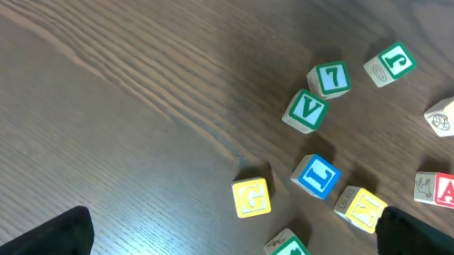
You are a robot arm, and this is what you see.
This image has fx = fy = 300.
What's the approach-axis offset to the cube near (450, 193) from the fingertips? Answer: 0.141 m
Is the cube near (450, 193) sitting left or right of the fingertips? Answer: right
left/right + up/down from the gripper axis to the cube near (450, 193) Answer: right: 0.201 m, down: 0.107 m
